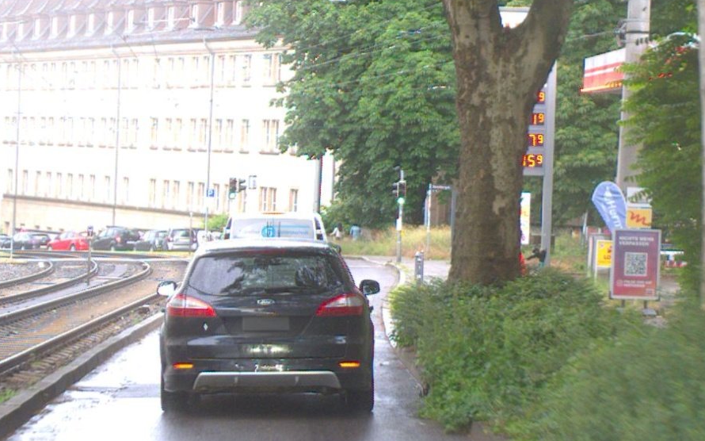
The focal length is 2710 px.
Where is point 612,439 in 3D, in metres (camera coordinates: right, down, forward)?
(1.19, 0.99, 12.43)

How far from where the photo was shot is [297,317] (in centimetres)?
2183

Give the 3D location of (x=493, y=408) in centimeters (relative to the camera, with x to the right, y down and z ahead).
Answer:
(107, 142, 2060)

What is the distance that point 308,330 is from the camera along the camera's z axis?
2176cm

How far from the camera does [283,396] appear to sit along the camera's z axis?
884 inches

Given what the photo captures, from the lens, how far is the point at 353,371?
857 inches

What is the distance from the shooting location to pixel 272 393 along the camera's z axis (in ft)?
73.6

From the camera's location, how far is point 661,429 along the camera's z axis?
36.8ft

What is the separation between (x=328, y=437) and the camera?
20.7 meters

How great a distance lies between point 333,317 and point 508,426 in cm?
252

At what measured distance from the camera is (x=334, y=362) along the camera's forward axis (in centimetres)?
2180

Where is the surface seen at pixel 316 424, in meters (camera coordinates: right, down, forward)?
(-0.29, 1.65, 22.04)

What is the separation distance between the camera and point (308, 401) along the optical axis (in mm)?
22481
